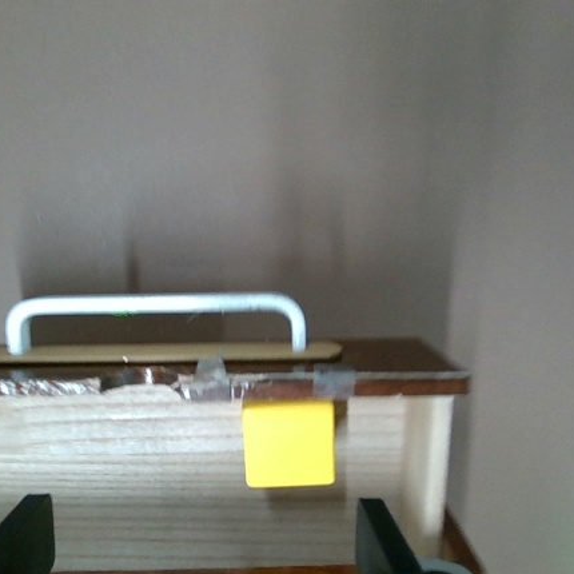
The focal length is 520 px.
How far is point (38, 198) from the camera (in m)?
0.420
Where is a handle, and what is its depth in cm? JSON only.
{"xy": [242, 301], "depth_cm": 28.0}
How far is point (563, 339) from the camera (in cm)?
44.2
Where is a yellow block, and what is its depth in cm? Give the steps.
Position in the image: (289, 434)
Edges: (245, 445), (333, 442)
Apparent size = sqrt((333 - 245)^2 + (445 - 442)^2) = 88 px
Actual size: about 4.9 cm
Depth = focal length * actual size / apparent size = 520 * 4.9 / 88 = 29.0 cm
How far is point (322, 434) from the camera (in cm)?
28.4
